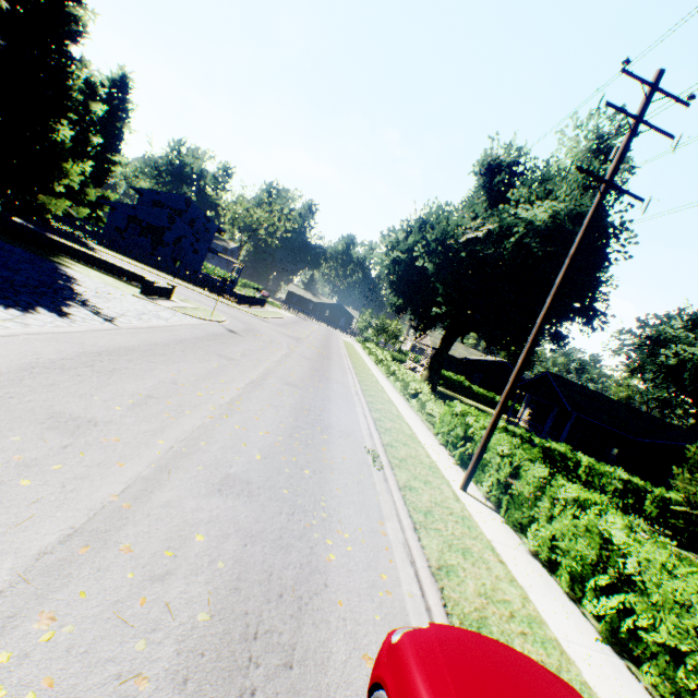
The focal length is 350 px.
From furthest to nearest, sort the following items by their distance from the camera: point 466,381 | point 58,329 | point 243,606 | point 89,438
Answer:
point 466,381 → point 58,329 → point 89,438 → point 243,606

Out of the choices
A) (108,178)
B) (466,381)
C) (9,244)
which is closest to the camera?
(9,244)

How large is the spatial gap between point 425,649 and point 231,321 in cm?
2278

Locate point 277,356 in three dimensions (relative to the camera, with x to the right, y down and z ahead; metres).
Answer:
(-3.72, 0.37, 18.16)

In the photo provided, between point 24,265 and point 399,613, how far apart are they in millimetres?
18210

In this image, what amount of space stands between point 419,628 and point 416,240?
26.5 m

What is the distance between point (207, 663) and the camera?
2.97m

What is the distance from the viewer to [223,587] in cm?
374

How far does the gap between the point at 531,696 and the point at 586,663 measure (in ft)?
11.2

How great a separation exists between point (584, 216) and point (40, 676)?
108ft

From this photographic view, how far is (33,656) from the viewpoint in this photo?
254cm

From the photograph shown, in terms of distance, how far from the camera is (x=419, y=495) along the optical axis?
8062 millimetres

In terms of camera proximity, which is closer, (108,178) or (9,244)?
(9,244)

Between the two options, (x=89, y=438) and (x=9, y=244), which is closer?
(x=89, y=438)

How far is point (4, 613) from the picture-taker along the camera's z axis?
2721 mm

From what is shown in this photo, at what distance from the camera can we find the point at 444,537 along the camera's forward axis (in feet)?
21.8

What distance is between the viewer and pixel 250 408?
921 centimetres

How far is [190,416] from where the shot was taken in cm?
730

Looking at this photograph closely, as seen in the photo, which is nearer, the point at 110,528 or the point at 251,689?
the point at 251,689

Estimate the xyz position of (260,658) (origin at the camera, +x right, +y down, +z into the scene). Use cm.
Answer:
(-82, 284, 320)

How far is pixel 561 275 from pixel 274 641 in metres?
9.83

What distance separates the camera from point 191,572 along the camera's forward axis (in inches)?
148

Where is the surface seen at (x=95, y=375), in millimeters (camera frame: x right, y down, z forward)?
(-5279, 556, 7266)
